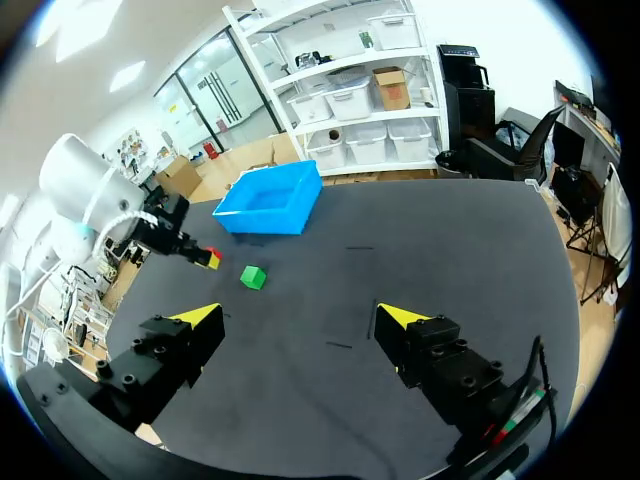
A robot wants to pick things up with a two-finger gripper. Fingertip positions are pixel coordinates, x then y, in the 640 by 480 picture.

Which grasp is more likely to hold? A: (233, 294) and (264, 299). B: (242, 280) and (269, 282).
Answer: B

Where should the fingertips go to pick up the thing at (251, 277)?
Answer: [[239, 282], [269, 286]]

